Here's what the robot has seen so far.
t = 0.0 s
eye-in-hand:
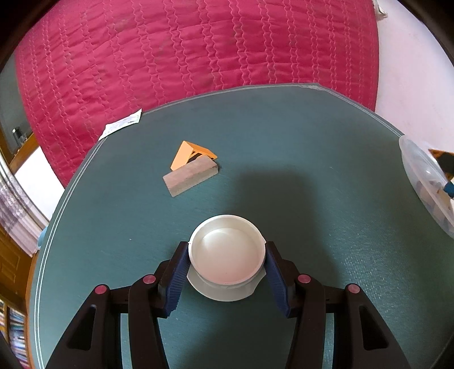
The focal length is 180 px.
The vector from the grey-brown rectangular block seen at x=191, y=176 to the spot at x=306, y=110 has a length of 11.4 inches.
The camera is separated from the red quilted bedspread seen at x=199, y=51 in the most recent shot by 15.9 inches.
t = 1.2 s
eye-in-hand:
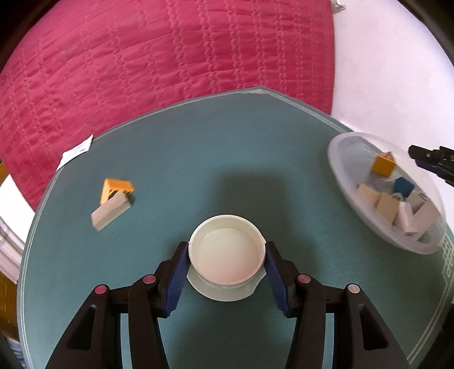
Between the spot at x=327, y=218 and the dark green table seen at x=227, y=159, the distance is 6.3 inches.
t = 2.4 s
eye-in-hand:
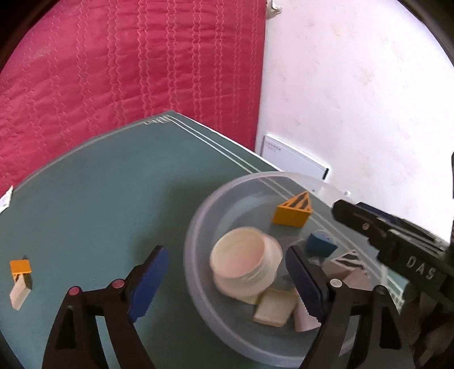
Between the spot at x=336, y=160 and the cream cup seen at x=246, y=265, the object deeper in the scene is the spot at x=336, y=160.
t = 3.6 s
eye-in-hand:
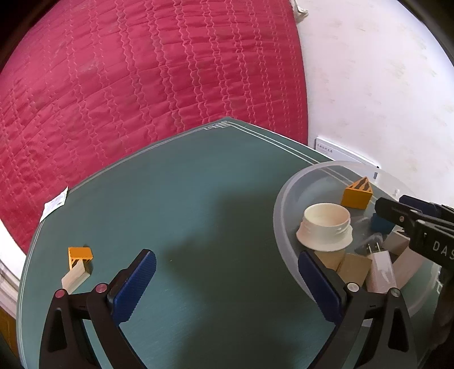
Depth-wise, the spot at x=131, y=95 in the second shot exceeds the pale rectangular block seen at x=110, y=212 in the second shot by 10.0 inches.
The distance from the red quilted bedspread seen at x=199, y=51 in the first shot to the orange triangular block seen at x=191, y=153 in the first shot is 18.6 inches.
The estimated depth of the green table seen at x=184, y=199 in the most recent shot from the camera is 10.6 inches.
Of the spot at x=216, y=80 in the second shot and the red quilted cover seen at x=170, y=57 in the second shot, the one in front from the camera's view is the red quilted cover seen at x=170, y=57 in the second shot.
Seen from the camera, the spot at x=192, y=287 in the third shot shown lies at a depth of 4.9 inches.
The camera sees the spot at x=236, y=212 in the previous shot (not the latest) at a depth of 8.3 inches.
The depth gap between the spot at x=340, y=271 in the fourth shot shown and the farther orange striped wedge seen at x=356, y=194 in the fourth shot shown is 2.1 inches.
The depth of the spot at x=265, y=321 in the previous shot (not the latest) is 5.0 inches.
